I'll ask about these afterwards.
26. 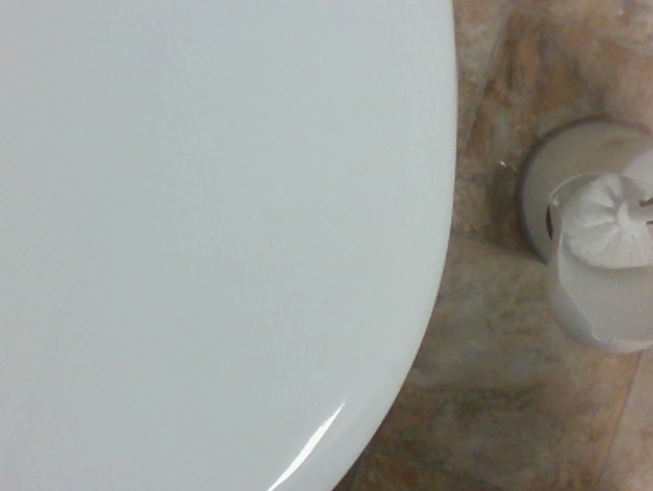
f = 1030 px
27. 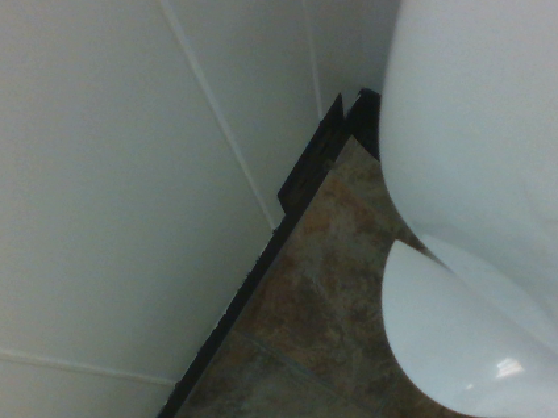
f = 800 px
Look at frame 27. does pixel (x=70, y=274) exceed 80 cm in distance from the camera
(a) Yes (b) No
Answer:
b
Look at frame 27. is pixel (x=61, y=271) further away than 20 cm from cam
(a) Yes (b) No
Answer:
a
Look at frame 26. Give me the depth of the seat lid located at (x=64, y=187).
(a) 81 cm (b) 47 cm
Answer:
b
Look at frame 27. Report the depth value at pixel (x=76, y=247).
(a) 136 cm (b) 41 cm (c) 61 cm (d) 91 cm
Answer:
b
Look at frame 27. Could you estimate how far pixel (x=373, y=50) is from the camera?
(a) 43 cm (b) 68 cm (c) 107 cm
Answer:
b
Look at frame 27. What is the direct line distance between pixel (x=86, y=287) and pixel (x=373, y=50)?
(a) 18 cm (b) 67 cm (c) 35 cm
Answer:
c
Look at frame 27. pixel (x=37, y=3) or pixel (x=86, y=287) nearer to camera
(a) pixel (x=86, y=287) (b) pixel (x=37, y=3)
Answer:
b
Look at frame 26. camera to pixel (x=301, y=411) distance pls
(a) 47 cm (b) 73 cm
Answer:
a
